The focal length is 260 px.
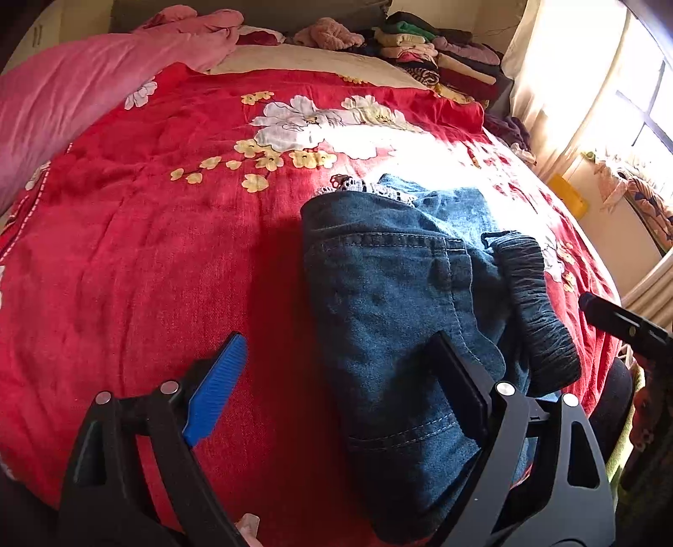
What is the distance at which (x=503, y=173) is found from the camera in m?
0.37

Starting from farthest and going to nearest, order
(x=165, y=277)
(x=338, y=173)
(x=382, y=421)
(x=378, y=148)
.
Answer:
(x=378, y=148) → (x=338, y=173) → (x=165, y=277) → (x=382, y=421)

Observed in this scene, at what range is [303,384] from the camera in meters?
0.12

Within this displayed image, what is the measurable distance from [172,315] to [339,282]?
0.313 ft

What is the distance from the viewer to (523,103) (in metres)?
1.24

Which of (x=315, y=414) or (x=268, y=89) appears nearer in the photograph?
(x=315, y=414)

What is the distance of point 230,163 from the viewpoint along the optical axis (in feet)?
0.68

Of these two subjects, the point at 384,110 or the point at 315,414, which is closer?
the point at 315,414

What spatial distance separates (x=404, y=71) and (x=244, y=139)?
1614mm

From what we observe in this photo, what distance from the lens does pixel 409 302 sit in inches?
4.66

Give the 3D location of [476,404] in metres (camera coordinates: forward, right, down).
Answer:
(0.065, 0.044, 0.042)

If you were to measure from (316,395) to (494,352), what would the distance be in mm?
95

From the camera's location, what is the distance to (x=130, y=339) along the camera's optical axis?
10.7 centimetres

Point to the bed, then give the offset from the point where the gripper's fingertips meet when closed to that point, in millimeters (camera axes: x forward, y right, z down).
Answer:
[168, 252], offset (14, -109, -46)

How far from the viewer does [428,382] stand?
0.10 meters

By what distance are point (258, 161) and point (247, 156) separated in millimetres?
14

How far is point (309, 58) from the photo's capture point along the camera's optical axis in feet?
2.68

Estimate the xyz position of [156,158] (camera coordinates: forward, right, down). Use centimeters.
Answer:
(19.9, -18.1, -11.2)
